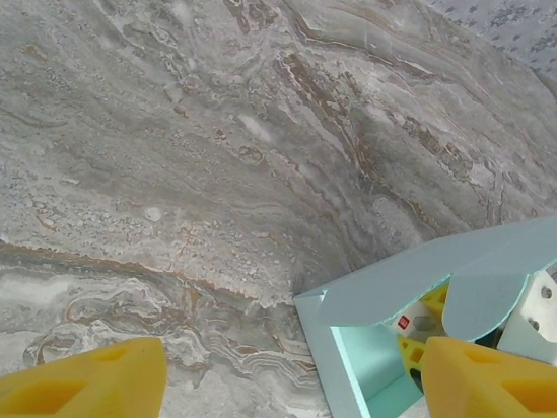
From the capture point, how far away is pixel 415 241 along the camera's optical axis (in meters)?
0.40

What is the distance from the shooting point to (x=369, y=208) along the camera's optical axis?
0.38m

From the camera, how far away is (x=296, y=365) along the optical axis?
0.980 feet

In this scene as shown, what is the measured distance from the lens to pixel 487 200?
0.49 m

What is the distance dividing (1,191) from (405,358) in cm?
28.5

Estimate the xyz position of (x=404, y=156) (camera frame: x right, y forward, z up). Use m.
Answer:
(0.136, 0.426, 0.056)

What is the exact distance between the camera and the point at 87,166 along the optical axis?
0.26 m

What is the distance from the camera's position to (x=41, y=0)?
0.27 m

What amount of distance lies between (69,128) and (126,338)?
5.43 inches

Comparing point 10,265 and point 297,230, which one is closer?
point 10,265

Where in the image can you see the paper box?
(406, 280)

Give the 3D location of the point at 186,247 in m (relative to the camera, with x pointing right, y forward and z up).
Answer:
(-0.064, 0.278, -0.026)

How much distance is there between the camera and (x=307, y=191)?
346mm

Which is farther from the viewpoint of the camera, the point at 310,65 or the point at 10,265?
the point at 310,65

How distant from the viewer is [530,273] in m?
0.19

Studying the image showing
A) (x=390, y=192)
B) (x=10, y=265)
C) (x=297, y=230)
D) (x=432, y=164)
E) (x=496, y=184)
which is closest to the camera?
(x=10, y=265)

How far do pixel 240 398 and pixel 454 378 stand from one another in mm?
226

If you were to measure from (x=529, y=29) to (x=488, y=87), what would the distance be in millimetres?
147
